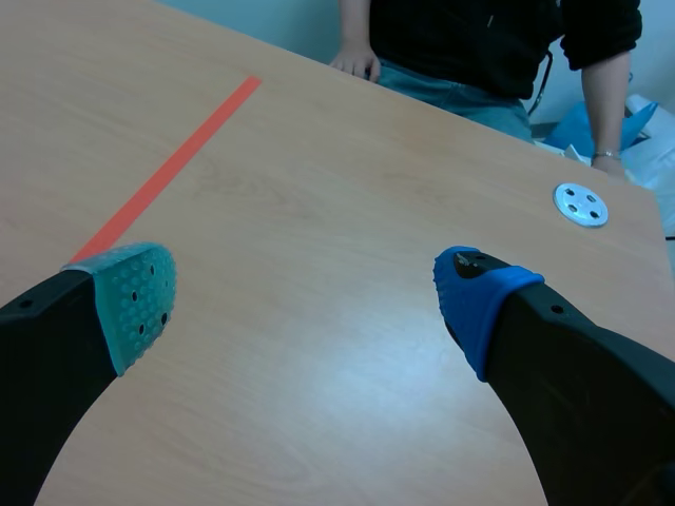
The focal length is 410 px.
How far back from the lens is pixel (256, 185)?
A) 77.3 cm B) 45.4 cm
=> B
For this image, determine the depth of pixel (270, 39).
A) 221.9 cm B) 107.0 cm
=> B
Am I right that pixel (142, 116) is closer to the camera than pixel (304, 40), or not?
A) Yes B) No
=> A
